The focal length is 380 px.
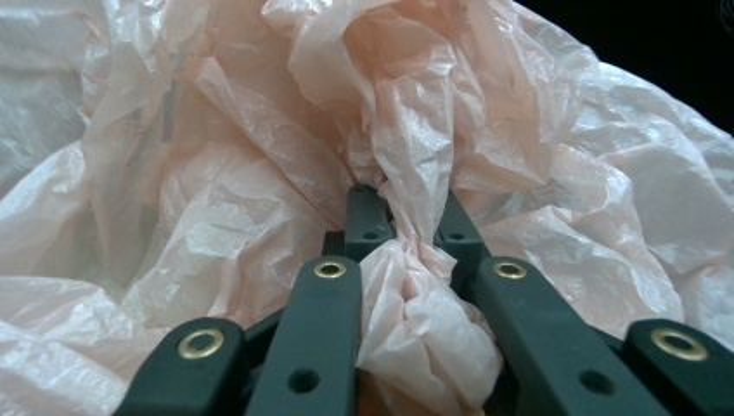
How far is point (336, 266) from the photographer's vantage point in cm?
7.8

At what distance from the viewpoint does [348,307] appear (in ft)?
0.218

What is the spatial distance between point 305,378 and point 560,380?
1.40 inches

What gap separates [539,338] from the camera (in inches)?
2.27

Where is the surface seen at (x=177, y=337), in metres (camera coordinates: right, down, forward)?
(-0.030, 0.021, 0.060)

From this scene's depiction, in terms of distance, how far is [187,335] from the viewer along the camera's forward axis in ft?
0.199

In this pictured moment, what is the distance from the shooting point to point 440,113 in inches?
3.68

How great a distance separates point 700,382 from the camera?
52mm

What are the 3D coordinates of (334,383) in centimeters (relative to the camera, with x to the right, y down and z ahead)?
(-0.4, 2.5, 5.2)

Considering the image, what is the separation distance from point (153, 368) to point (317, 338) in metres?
0.024

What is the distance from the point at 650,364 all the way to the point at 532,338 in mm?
18

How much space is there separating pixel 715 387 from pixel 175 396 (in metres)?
0.075

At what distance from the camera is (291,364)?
55 millimetres

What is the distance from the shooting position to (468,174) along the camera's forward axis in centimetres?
12.7

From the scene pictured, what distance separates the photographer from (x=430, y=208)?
3.47 inches

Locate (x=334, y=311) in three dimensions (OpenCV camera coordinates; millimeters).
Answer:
(-5, 18, 65)
